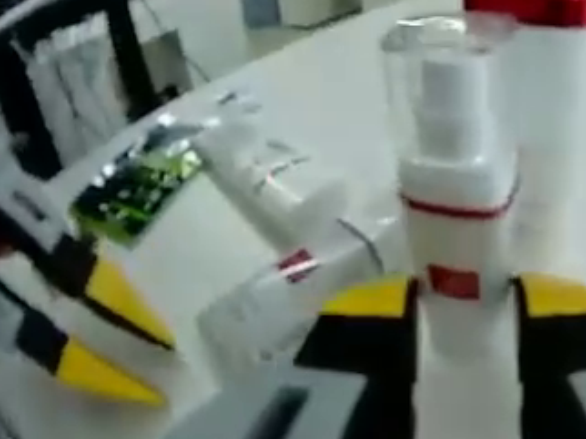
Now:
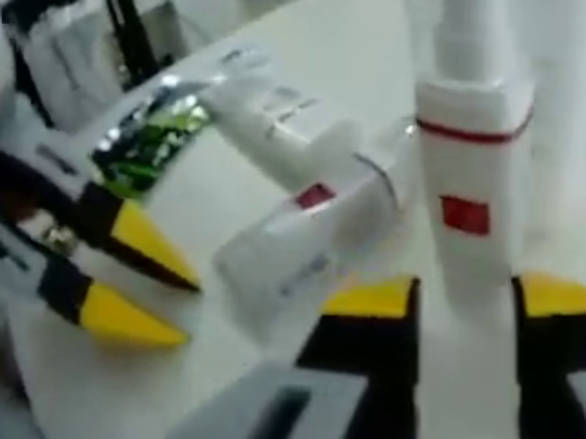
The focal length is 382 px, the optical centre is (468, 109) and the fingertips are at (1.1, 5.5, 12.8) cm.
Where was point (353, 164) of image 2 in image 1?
[340, 232]
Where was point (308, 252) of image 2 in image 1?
[290, 319]
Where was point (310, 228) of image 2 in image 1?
[292, 296]
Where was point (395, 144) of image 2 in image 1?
[384, 210]
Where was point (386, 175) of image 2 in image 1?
[372, 245]
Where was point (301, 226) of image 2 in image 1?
[283, 294]
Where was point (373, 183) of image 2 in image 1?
[359, 252]
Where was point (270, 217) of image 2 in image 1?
[253, 281]
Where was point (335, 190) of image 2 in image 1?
[319, 259]
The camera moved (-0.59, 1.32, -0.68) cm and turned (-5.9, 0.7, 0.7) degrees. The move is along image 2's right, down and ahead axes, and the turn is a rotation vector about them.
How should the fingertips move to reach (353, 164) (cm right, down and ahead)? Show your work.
In image 1: (340, 232)
Lens distortion: too large to triangulate
Depth by eye: about 16.2 cm
Right of the camera: about -5.1 cm
Down from the camera: about 2.5 cm
From the fingertips = (right, down, depth) - fingertips = (-5.1, 2.5, 16.2) - (1.1, 5.5, 12.8) = (-6.2, -3.0, 3.4) cm
Would closing now pinch that exact spot? no
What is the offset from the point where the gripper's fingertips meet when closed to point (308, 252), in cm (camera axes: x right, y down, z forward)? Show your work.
In image 1: (290, 319)
Lens distortion: too large to triangulate
Depth by eye: about 13.3 cm
Right of the camera: about -6.3 cm
Down from the camera: about 5.6 cm
From the fingertips = (right, down, depth) - fingertips = (-6.3, 5.6, 13.3) - (1.1, 5.5, 12.8) = (-7.4, 0.1, 0.5) cm
Would closing now pinch that exact spot? no
